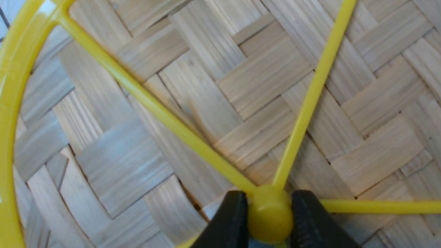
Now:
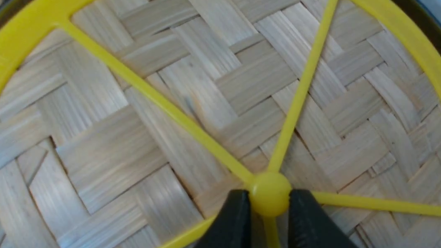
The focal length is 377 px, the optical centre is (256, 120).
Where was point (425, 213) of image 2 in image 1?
moved
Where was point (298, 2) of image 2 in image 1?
out of view
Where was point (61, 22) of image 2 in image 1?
moved
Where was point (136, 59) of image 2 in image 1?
moved
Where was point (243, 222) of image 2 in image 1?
on the gripper
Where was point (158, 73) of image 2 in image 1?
moved
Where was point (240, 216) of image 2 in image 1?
on the gripper
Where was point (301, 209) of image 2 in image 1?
on the gripper
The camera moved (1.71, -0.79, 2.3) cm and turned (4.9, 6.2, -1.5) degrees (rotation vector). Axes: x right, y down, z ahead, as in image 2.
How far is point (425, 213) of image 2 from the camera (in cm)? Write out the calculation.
Same point in image 1: it moved, so can't triangulate
Depth by eye: about 13.5 cm
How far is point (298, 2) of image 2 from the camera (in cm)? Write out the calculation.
Same point in image 1: out of view, so can't triangulate
Depth by eye: about 15.9 cm
